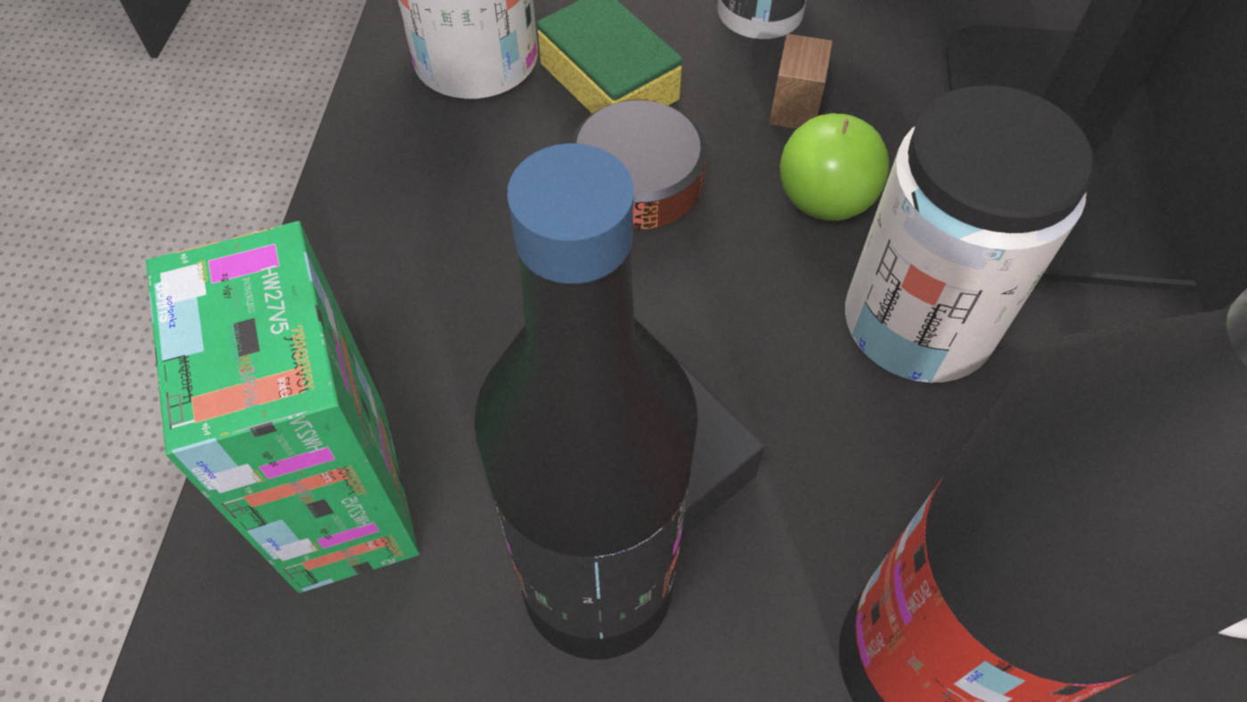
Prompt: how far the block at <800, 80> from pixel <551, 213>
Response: roughly 43.3 cm

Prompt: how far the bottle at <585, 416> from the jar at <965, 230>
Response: roughly 23.9 cm

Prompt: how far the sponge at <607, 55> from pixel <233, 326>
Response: roughly 35.0 cm

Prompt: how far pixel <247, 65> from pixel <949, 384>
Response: roughly 172.4 cm

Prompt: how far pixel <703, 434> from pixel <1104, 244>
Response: roughly 29.3 cm

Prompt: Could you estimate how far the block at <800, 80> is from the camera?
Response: roughly 61.0 cm

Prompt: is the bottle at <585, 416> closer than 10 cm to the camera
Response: no

